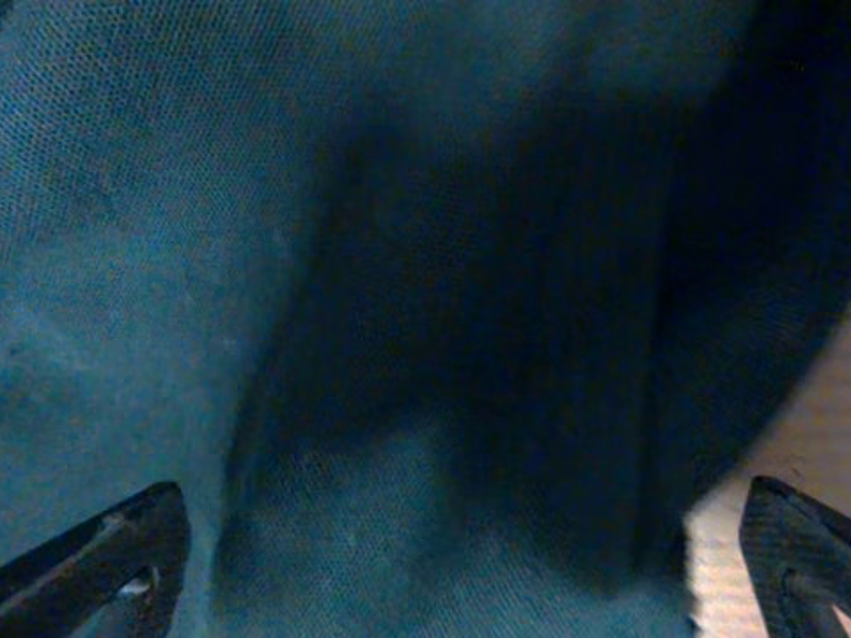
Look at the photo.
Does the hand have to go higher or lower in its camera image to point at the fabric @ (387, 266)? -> up
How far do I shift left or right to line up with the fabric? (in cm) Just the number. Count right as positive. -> -1.4
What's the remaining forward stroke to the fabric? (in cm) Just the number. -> 3.6
